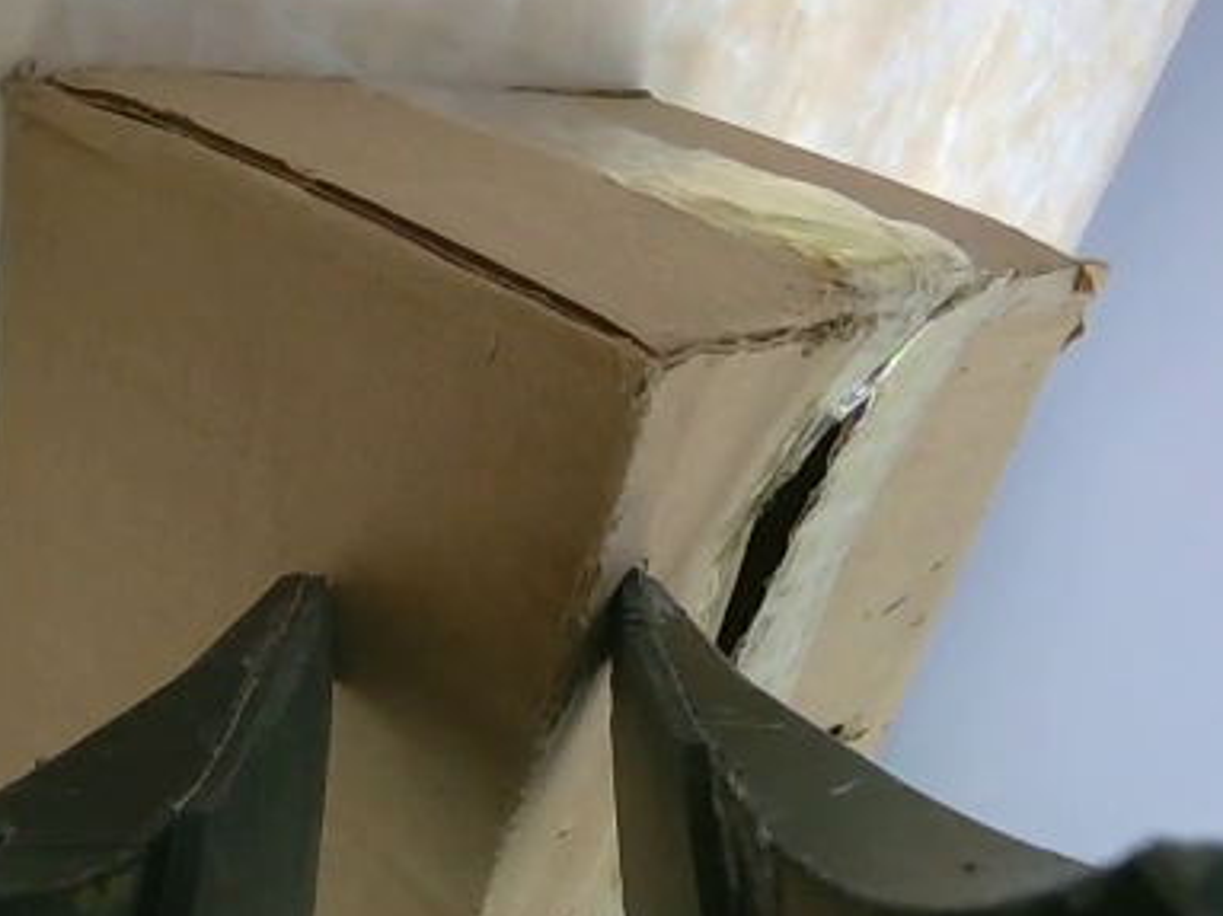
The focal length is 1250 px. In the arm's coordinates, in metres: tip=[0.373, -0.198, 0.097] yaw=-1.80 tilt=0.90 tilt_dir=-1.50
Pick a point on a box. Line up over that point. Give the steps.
Box: at (288, 384)
Where the gripper would land: (56, 364)
Error right in the picture ≈ -0.005 m, after correcting for the viewing angle (in raw pixels, the point is right of the landing spot)
Error up in the picture ≈ 0.025 m
Picture right, in the arm's axes = (cos(yaw), sin(yaw)) = (cos(-1.80), sin(-1.80)) = (-0.227, -0.974)
Picture up, in the arm's axes = (-sin(yaw), cos(yaw)) = (0.974, -0.227)
Move = error right · picture right + error up · picture up = -0.005 · (-0.227, -0.974) + 0.025 · (0.974, -0.227) = (0.025, -0.001) m
Target = tip + move = (0.373, -0.198) + (0.025, -0.001) = (0.398, -0.199) m
Distance to move = √(0.025² + (-0.001)²) = 0.025 m
Lined up before the move (within 0.02 m)? 0.025 ≥ 0.02, so no
